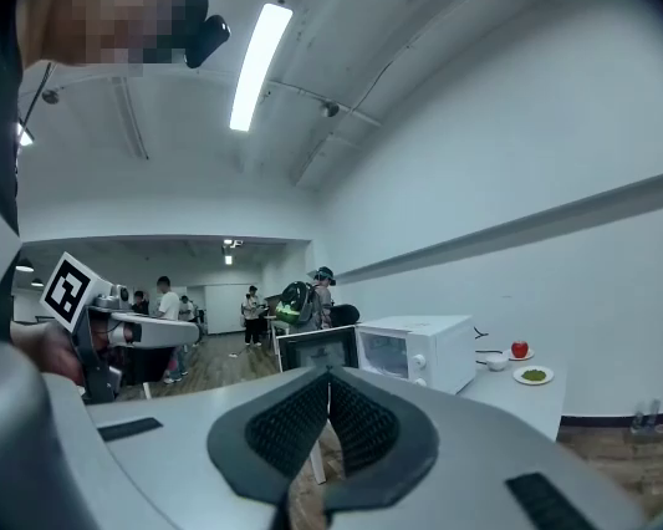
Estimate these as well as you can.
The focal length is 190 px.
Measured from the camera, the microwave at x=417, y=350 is 0.50 meters away.
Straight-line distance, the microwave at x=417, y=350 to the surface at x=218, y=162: 3.59 meters.
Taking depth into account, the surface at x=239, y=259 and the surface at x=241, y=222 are 3.27 meters apart.
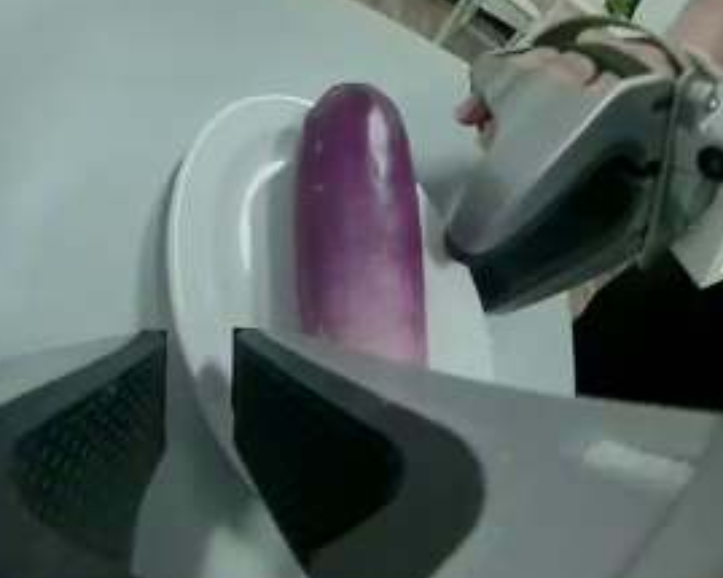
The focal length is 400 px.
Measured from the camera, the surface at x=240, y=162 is 0.15 meters away.
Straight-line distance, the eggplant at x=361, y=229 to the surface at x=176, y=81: 0.12 meters.
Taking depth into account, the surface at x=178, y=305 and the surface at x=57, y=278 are 0.04 meters apart.
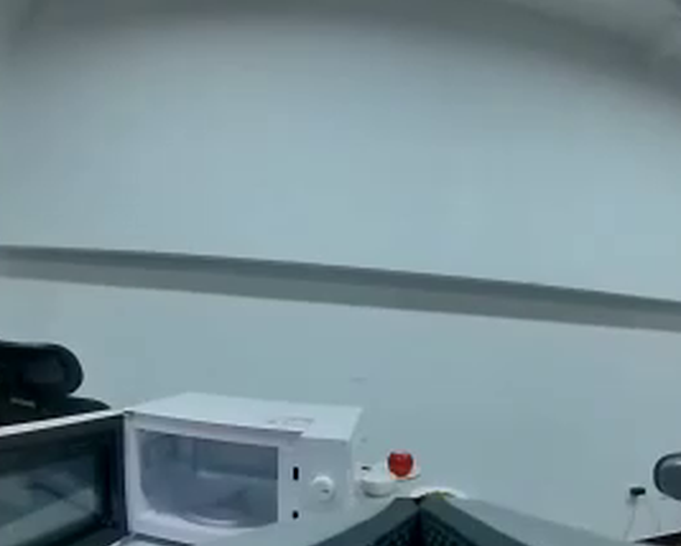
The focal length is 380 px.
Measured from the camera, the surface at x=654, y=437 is 1.57 meters away.
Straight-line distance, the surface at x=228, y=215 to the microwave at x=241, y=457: 1.18 meters.
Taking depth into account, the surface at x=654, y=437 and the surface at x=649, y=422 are 0.11 meters apart.
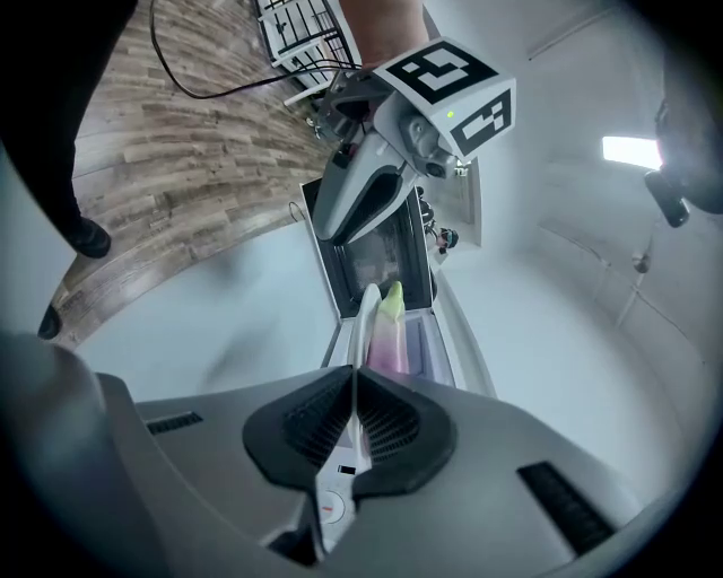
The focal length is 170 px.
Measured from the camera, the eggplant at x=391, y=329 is 0.15 meters away.
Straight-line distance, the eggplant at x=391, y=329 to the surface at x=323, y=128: 3.99 meters.
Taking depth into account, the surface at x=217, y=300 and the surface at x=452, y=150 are 0.27 meters apart.
